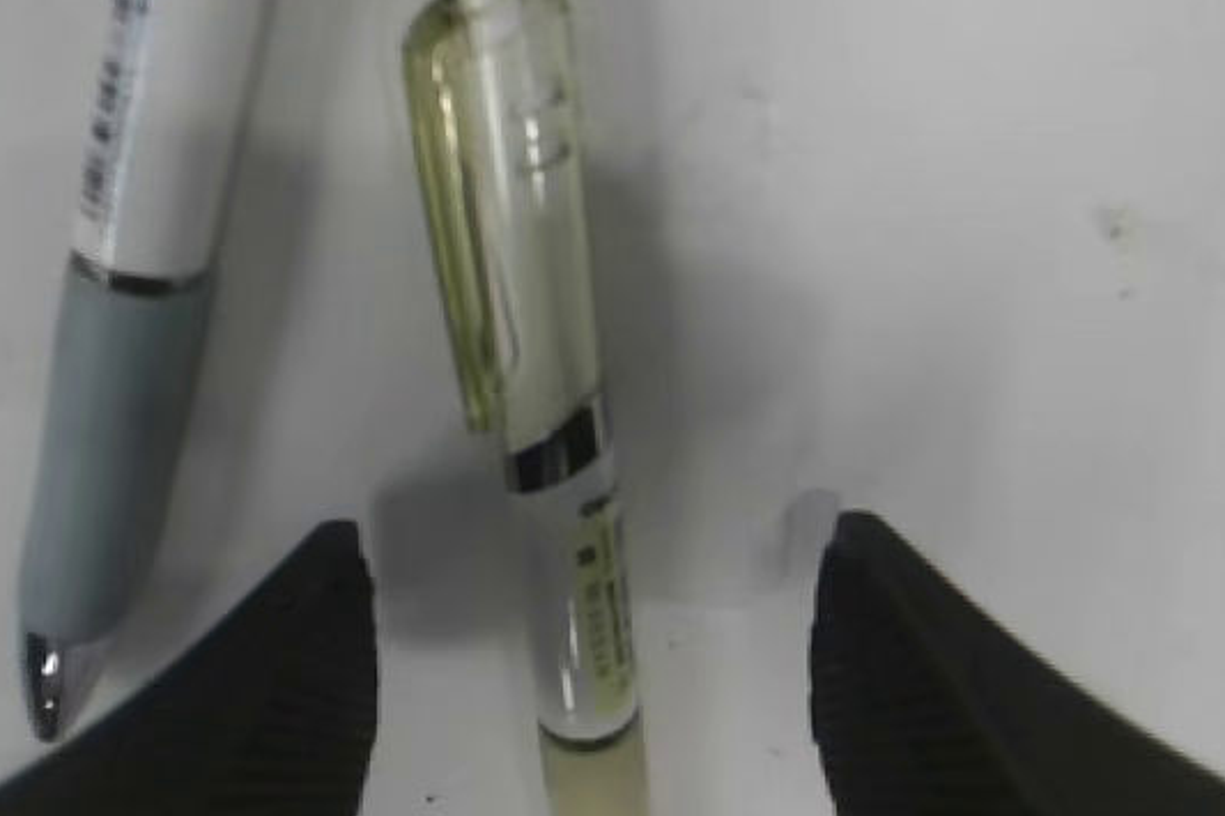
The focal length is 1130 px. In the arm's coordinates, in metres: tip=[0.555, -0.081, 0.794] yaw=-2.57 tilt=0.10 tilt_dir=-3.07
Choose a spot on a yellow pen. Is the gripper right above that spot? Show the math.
Yellow pen: pixel (550, 497)
Going straight down, the gripper lands at: (589, 549)
Error right in the image ~ -0.004 m
Error up in the image ~ 0.014 m
Image right, in the arm's axes = (cos(yaw), sin(yaw)) = (cos(-2.57), sin(-2.57)) = (-0.841, -0.541)
Image up, in the arm's axes = (-sin(yaw), cos(yaw)) = (0.541, -0.841)
Move = error right * image right + error up * image up = -0.004 * (-0.841, -0.541) + 0.014 * (0.541, -0.841) = (0.011, -0.010) m
Target = tip + move = (0.555, -0.081) + (0.011, -0.010) = (0.566, -0.091) m
Length of the move = sqrt(0.011**2 + (-0.010)**2) = 0.015 m
Lined up (within 0.02 m)? 0.015 < 0.02, so yes
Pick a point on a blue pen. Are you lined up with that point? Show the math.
Blue pen: pixel (136, 267)
Going straight down, the gripper lands at: (589, 549)
Error right in the image ~ -0.040 m
Error up in the image ~ 0.036 m
Image right, in the arm's axes = (cos(yaw), sin(yaw)) = (cos(-2.57), sin(-2.57)) = (-0.841, -0.541)
Image up, in the arm's axes = (-sin(yaw), cos(yaw)) = (0.541, -0.841)
Move = error right * image right + error up * image up = -0.040 * (-0.841, -0.541) + 0.036 * (0.541, -0.841) = (0.053, -0.009) m
Target = tip + move = (0.555, -0.081) + (0.053, -0.009) = (0.608, -0.090) m
Length of the move = sqrt(0.053**2 + (-0.009)**2) = 0.054 m
Lined up (within 0.02 m)? 0.054 >= 0.02, so no
